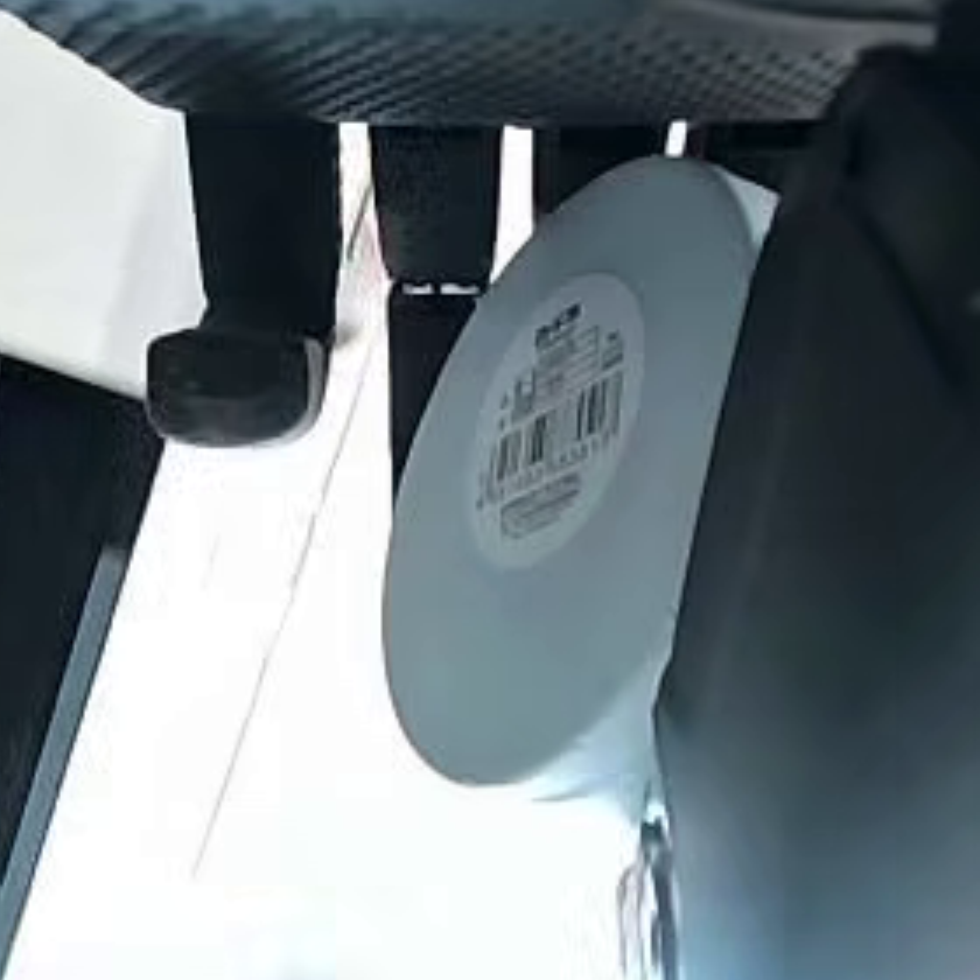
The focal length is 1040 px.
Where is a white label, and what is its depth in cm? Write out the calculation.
Location: (568, 379)
Endpoints: (509, 565), (605, 279)
Apparent size = √((605 - 509)² + (565 - 279)²) = 302 px
Physical size ≈ 2.8 cm
Depth = focal length × physical size / apparent size = 1040 × 2.8 / 302 = 9.6 cm
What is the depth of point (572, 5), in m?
0.067
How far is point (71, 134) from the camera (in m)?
0.502
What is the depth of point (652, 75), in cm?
9.4
